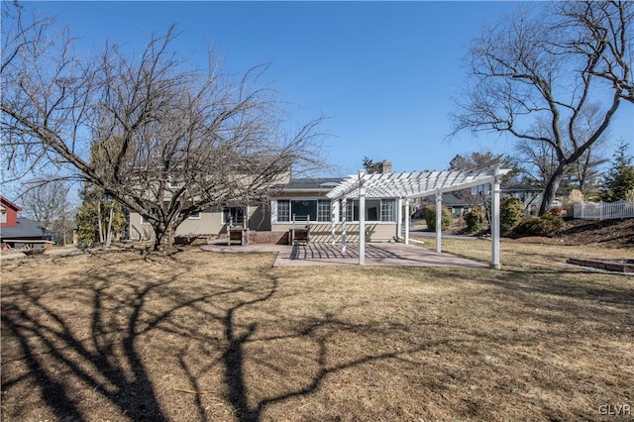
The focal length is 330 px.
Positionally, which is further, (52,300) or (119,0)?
(119,0)

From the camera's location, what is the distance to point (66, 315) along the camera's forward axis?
4.67 m

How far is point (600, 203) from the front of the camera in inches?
742

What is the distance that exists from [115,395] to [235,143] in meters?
7.12

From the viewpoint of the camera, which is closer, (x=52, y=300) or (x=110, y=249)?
(x=52, y=300)

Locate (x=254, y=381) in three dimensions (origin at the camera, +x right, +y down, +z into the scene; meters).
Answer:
(-0.53, 1.43, 2.78)

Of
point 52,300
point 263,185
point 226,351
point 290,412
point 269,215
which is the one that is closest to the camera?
point 290,412

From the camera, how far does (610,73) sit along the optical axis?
591 inches

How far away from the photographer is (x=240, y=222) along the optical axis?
61.7 feet

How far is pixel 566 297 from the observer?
18.4ft

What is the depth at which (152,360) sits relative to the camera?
127 inches

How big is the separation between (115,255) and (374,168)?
4309cm

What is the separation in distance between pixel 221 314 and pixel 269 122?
5.92 metres

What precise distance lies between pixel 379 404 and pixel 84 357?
2.91m

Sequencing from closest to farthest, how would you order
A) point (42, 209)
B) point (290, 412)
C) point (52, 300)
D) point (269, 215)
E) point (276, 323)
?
point (290, 412) → point (276, 323) → point (52, 300) → point (269, 215) → point (42, 209)

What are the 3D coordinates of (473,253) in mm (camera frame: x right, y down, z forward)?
(5711, 1541, 12188)

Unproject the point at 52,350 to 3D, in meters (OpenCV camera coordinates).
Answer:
(-2.78, 1.47, 3.51)

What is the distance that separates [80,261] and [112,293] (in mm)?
4940

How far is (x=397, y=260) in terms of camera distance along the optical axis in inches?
391

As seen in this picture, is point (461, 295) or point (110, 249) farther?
point (110, 249)

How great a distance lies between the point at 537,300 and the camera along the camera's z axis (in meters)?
5.39

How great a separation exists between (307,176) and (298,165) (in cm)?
45

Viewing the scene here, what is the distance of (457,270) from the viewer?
814 cm
